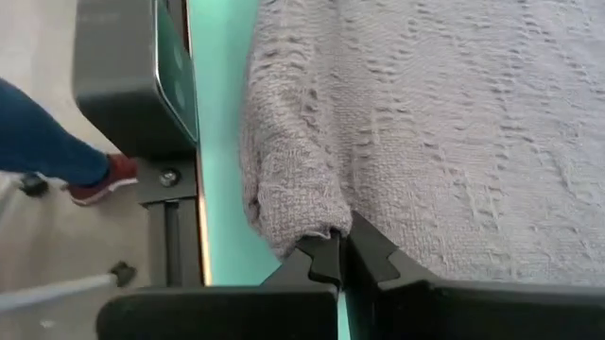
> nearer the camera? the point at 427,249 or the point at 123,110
Looking at the point at 427,249 and the point at 123,110, what sits nearer the lens is the point at 123,110.
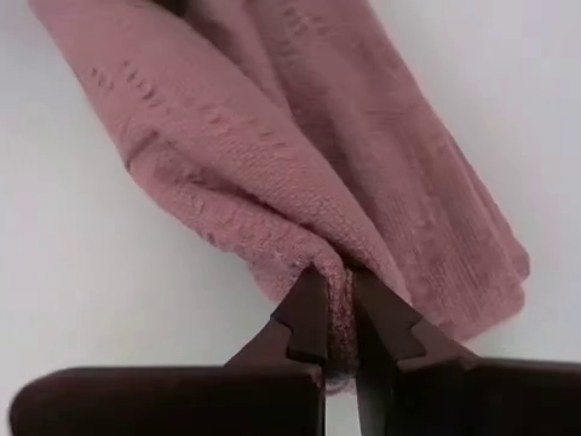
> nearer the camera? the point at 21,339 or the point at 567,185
Looking at the point at 21,339 and the point at 567,185, what sits nearer the lens is the point at 567,185.
